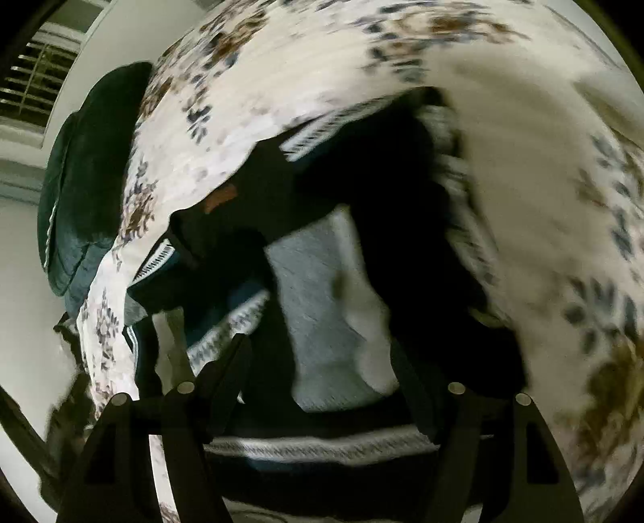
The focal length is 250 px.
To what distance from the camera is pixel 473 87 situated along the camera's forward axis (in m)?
0.104

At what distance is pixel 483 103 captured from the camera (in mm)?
104

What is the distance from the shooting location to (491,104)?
3.97 inches

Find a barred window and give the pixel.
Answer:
(28,77)

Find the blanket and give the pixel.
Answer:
(81, 181)

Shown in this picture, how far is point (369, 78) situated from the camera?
0.438ft

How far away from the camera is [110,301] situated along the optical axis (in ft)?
1.304

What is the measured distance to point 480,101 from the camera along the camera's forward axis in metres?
0.105

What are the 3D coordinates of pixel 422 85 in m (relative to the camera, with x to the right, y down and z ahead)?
(0.066, -0.123, 0.119)

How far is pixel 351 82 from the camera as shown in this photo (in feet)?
0.462

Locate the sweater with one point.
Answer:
(322, 290)

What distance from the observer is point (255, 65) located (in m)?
0.185
